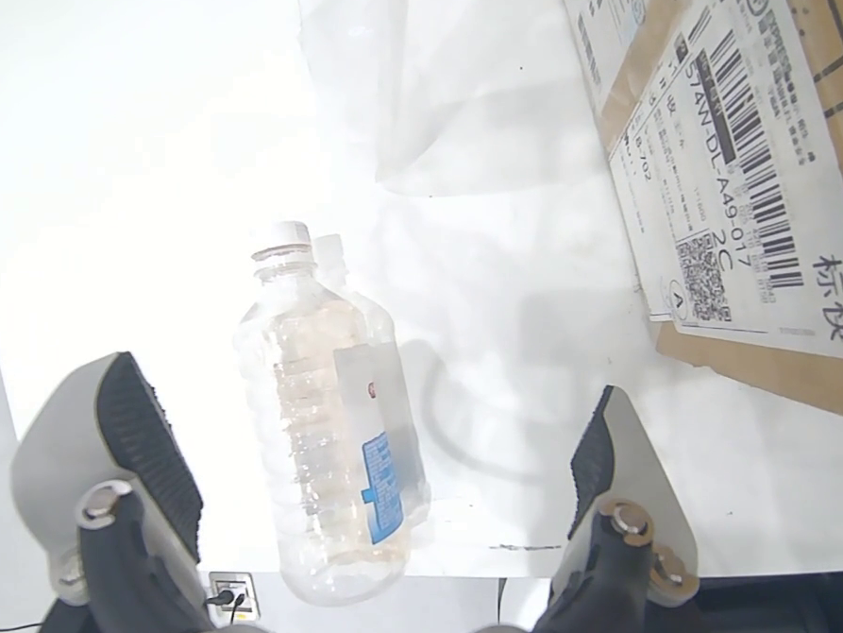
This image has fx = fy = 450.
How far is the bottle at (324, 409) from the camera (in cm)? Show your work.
Real size ≈ 5.2 cm
Edges: (255, 424), (376, 399)
Size in the image = √((376 − 255)² + (424 − 399)²) = 124 px
Depth = focal length × real size / size in the image = 450 × 5.2 / 124 = 18.9 cm
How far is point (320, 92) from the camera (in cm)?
25.0
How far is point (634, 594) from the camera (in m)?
0.072
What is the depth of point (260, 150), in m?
0.263
